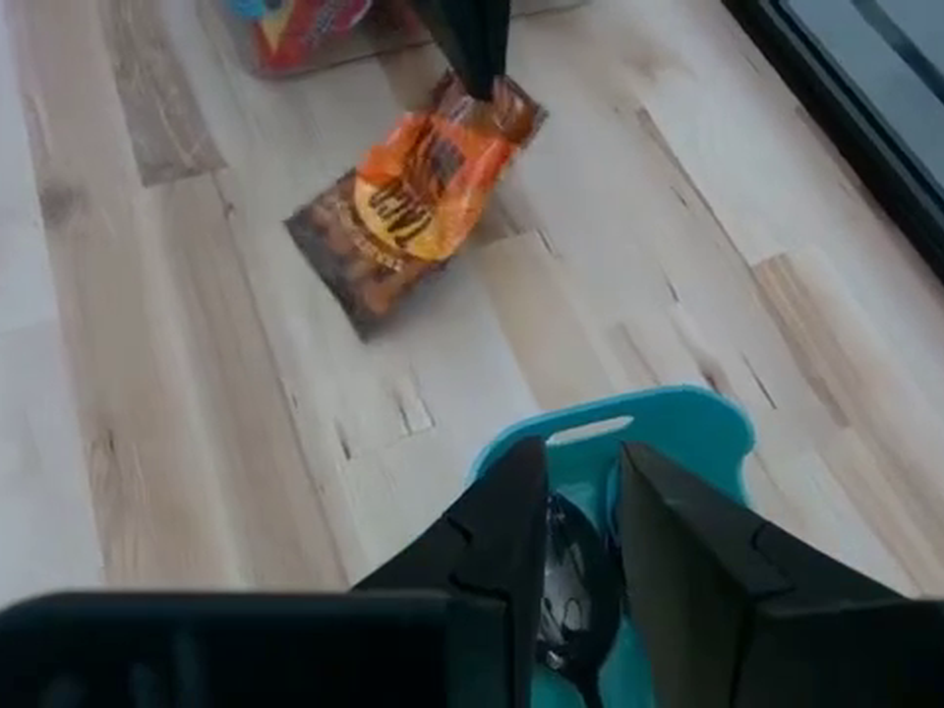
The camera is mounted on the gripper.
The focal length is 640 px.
Please estimate how far the dark spoon seen at column 579, row 620 lies ahead of the gripper tips along its pointing axis. Answer in inches. No need to be exact. Spell it out.
Three inches.

gripper has to go left to reach the small teal container seen at column 679, row 419? Write 1 for yes and 0 for no.
0

image from the wrist: is it up or down to get on the dark spoon seen at column 579, row 620
Down.

How far forward must the end effector still travel before its fingertips come level with the small teal container seen at column 679, row 419 (inches)? No need to be exact. Spell it out.
Four inches.

